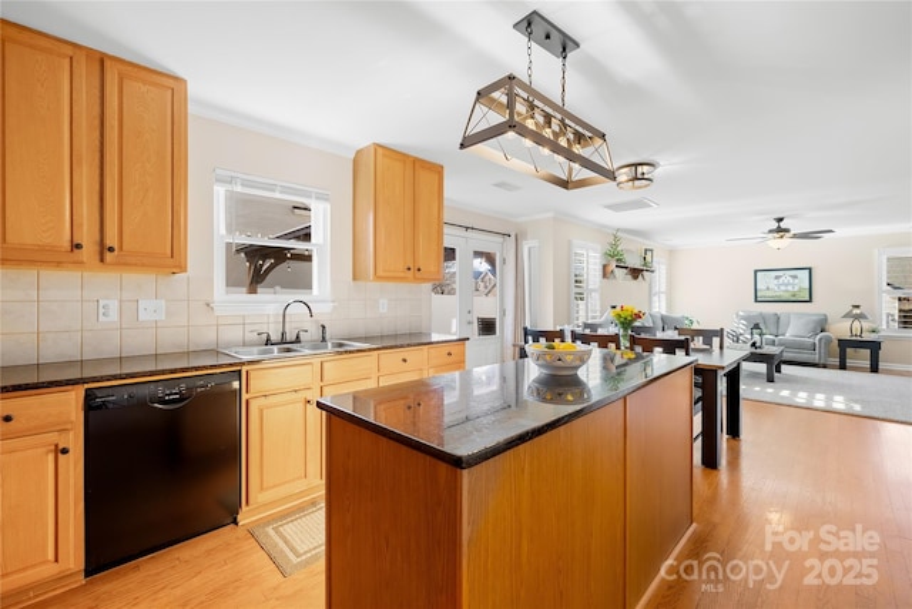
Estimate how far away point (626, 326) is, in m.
3.461
